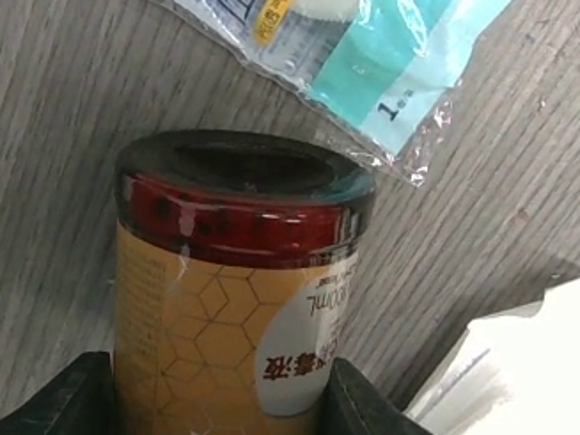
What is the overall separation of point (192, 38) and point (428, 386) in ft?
0.281

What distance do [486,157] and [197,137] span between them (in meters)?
0.056

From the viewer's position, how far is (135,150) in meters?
0.122

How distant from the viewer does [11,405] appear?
17.0cm

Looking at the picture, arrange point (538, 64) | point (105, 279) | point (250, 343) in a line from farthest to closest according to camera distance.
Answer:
point (105, 279) → point (538, 64) → point (250, 343)

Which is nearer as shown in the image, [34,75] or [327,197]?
[327,197]

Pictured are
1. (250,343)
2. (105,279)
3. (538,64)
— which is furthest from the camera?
(105,279)

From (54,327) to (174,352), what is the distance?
0.208 ft

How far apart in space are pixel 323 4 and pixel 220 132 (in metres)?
0.032

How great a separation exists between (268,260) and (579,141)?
0.228 feet

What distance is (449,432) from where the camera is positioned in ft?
0.495

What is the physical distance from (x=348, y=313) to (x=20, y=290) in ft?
0.252

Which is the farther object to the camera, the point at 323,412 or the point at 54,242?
the point at 54,242

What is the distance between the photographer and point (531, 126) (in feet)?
0.454

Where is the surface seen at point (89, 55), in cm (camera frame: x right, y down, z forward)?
(-4.0, -3.2, 14.0)

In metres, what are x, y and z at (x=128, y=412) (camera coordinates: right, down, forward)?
(-0.029, 0.035, 0.120)

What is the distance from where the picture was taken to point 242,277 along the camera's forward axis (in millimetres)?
105

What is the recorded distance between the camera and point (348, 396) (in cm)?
11.5

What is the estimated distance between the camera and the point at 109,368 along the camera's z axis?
0.136m

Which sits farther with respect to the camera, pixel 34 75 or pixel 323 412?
pixel 34 75

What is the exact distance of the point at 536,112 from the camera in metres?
0.137

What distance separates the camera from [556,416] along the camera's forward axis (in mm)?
150

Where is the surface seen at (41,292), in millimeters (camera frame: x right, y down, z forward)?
(-59, 17, 158)
